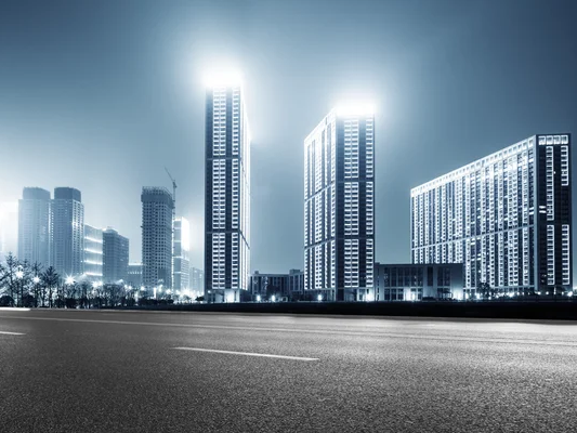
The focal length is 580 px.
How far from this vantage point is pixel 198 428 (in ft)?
11.8

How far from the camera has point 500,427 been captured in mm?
3488

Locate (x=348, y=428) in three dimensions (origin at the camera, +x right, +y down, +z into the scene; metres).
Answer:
(0.36, 1.27, 3.48)

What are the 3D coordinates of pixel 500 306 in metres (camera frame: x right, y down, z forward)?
(11.98, 5.11, 32.58)

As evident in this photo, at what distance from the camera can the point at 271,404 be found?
4.23 m

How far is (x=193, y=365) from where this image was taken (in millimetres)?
6315

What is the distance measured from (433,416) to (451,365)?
2.56 metres

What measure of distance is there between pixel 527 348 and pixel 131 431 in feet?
20.6

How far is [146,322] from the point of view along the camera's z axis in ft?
49.7

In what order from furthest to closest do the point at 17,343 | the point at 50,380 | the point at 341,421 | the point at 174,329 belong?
the point at 174,329
the point at 17,343
the point at 50,380
the point at 341,421

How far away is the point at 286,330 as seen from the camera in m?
11.8

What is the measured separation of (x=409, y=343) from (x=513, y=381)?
3625 mm

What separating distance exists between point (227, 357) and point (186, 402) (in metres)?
2.59

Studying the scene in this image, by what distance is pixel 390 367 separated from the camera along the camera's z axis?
6032mm

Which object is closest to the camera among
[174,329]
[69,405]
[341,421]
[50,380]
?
[341,421]

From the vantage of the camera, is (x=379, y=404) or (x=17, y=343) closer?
(x=379, y=404)

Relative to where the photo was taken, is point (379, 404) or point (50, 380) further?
point (50, 380)

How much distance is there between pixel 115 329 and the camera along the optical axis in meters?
12.0

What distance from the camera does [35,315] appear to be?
20.0 m

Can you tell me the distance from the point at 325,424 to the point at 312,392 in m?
1.08

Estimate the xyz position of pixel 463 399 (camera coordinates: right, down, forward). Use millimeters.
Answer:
(1304, 1365, 4294)

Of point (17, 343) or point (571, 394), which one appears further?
point (17, 343)

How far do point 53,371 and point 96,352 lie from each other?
1.70m
